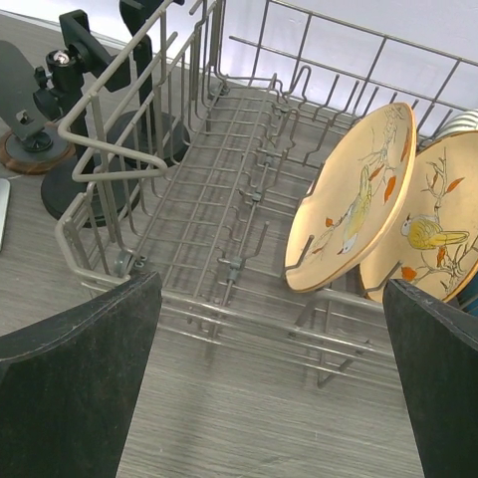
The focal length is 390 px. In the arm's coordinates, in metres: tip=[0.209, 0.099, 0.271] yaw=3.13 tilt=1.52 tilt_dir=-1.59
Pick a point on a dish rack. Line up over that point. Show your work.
Dish rack: pixel (208, 224)
Going straight down, the gripper lands at: (222, 426)
Error right in the picture ≈ -0.037 m
Error up in the picture ≈ 0.225 m
Picture right, in the arm's axes = (cos(yaw), sin(yaw)) = (cos(3.13), sin(3.13)) = (-1.000, 0.012)
Picture up, in the arm's axes = (-sin(yaw), cos(yaw)) = (-0.012, -1.000)
Move = error right * picture right + error up * picture up = -0.037 * (-1.000, 0.012) + 0.225 * (-0.012, -1.000) = (0.034, -0.225) m
Target = tip + move = (0.209, 0.099) + (0.034, -0.225) = (0.243, -0.126) m
Distance to move = sqrt(0.034^2 + (-0.225)^2) = 0.228 m
Lined up before the move (within 0.02 m)? 0.228 >= 0.02, so no
